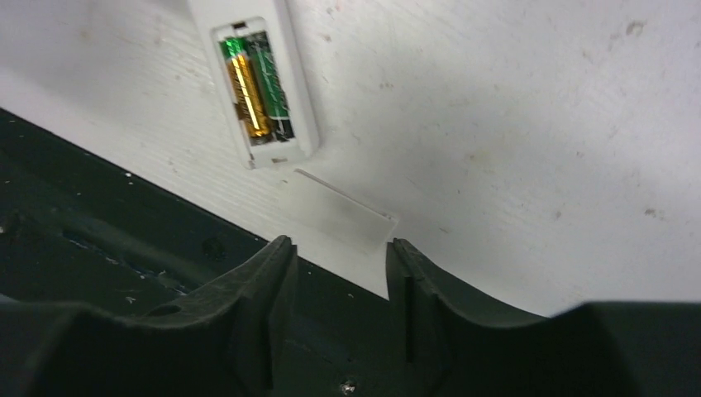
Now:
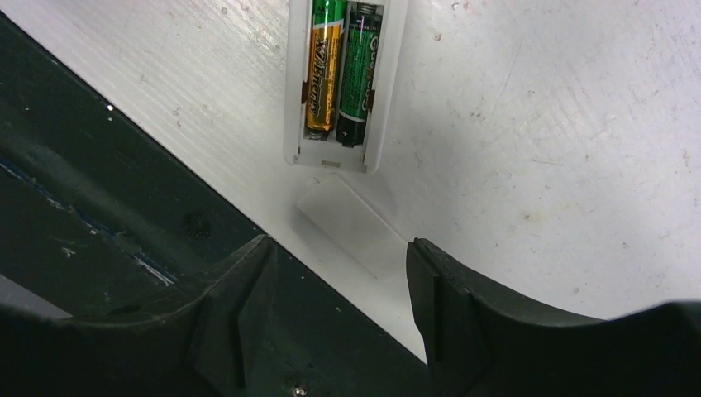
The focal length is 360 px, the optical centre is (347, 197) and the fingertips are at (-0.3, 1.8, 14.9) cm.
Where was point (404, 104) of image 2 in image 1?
[326, 98]
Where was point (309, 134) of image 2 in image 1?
[255, 142]
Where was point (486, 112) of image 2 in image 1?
[391, 80]
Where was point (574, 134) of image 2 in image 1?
[474, 71]
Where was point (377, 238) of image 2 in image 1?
[352, 216]
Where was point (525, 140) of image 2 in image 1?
[435, 90]
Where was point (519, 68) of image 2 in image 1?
[400, 36]
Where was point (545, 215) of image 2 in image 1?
[487, 150]
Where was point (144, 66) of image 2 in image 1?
[140, 136]
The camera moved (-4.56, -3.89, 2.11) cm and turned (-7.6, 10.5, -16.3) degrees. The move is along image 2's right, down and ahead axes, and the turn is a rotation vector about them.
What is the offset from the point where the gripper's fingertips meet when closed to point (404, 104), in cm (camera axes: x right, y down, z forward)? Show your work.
In image 1: (326, 98)
Lens distortion: small
With the camera's turn undone = (326, 98) rotated by (7.6, -10.5, 16.3) degrees = (295, 30)
Shift in x = 295 - 404 = -109 px
Pixels from centre = 295 - 347 = -52 px
Depth = (focal length · move right - pixels from centre · move ahead) / shift = (360 · (-4.56) - (-52) · 2.11) / (-109) = (-1641.6 - (-109.72)) / (-109) = -1531.88 / (-109) = 14.1 cm
Right of the camera = (x - centre x) · depth / focal length = (404 - 347) · 14.1 / 360 = 2.2 cm
Down from the camera = (y - centre y) · depth / focal length = (104 - 197) · 14.1 / 360 = -3.6 cm
Offset = (right, down, depth) - fingertips = (2.2, -3.6, 14.1) - (-0.3, 1.8, 14.9) = (2.5, -5.4, -0.8) cm
Would closing now pinch that exact spot? no
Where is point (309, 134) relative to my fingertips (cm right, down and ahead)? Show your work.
In image 1: (255, 142)
Lens distortion: small
With the camera's turn undone = (255, 142) rotated by (7.6, -10.5, 16.3) degrees = (205, 51)
Shift in x = 205 - 309 = -104 px
Pixels from centre = 205 - 347 = -142 px
Depth = (focal length · move right - pixels from centre · move ahead) / shift = (360 · (-4.56) - (-142) · 2.11) / (-104) = (-1641.6 - (-299.62)) / (-104) = -1341.98 / (-104) = 12.9 cm
Right of the camera = (x - centre x) · depth / focal length = (309 - 347) · 12.9 / 360 = -1.4 cm
Down from the camera = (y - centre y) · depth / focal length = (134 - 197) · 12.9 / 360 = -2.3 cm
Offset = (right, down, depth) - fingertips = (-1.4, -2.3, 12.9) - (-0.3, 1.8, 14.9) = (-1.1, -4.1, -2.0) cm
Would closing now pinch that exact spot? no
